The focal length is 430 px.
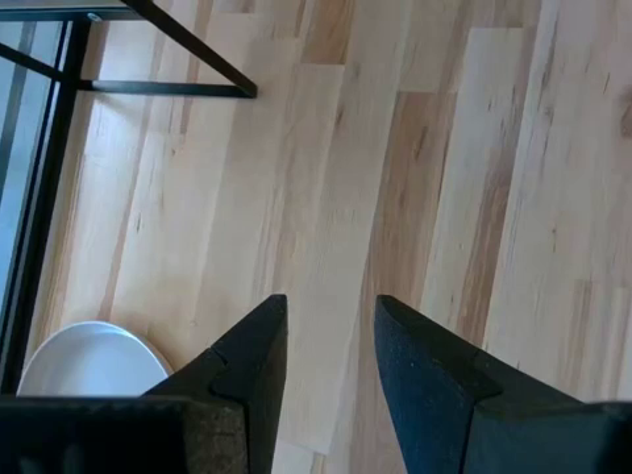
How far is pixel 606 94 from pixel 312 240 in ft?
0.719

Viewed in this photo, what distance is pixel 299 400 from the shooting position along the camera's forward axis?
12.72 inches

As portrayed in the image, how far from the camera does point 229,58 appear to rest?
1.212ft

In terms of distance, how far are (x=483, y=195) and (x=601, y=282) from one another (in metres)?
0.089

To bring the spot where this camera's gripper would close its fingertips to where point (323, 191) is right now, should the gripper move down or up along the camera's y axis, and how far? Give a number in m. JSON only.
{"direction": "up", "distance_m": 0.055}

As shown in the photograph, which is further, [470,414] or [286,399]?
[286,399]

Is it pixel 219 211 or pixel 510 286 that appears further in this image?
pixel 219 211

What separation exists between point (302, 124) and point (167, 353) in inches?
8.82

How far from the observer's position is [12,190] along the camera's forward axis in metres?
1.599

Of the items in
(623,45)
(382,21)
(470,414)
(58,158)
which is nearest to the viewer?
(470,414)

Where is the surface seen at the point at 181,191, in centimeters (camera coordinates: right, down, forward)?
(-11.9, -4.0, 37.2)

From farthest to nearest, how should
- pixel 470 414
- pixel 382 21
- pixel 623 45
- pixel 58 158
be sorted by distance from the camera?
pixel 58 158
pixel 382 21
pixel 623 45
pixel 470 414

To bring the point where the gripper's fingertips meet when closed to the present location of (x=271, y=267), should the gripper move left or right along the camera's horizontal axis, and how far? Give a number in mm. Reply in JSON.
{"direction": "left", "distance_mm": 41}

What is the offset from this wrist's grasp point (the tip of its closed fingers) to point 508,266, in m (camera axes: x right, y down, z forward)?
(0.123, 0.000, 0.181)

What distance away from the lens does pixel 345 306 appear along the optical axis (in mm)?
320

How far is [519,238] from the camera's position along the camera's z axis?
290mm

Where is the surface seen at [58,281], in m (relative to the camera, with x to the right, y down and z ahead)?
(-0.252, 0.043, 0.403)

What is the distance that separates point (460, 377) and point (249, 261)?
29.1 centimetres

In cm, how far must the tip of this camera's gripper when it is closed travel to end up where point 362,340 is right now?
21.3

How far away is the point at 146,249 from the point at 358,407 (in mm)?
225

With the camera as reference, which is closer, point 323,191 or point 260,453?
point 260,453

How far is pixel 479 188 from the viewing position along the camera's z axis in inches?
11.82

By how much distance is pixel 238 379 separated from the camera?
2.48 inches

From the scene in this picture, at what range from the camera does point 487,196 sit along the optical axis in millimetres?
298

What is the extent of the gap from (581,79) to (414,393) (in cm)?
29.3

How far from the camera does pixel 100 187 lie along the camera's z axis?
39.8cm

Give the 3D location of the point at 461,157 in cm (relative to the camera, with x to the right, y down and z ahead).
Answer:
(10.2, -5.6, 30.6)
